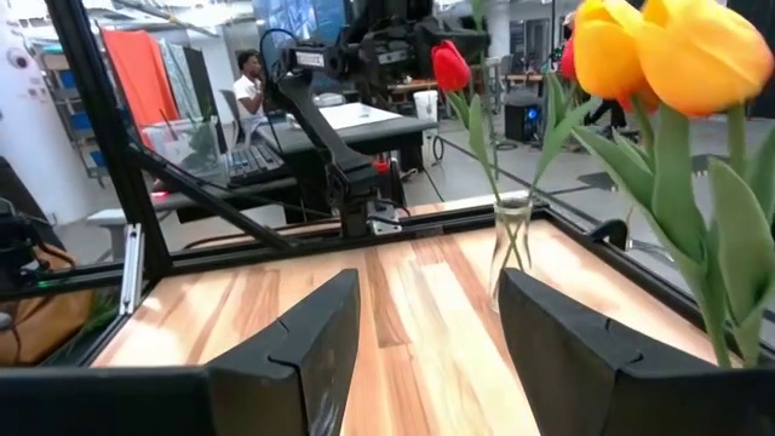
Q1. Tell me the horizontal and vertical moves to align the end effector with the yellow-orange tulip at (607, 24). Use a full sentence.
A1. You point straight at the yellow-orange tulip at (607, 24) after moving 7.0 cm to the right and 7.3 cm up.

Q2. Is the leaf at (673, 206) positioned to the left or right of the gripper in this frame? Use a full sentence.
A2. For alignment with the leaf at (673, 206), the direction of travel is right.

Q3. Operator check: the bloom at (451, 67) left or right of TCP? Use a full sentence.
A3. With respect to the fingers, the bloom at (451, 67) is located on the right.

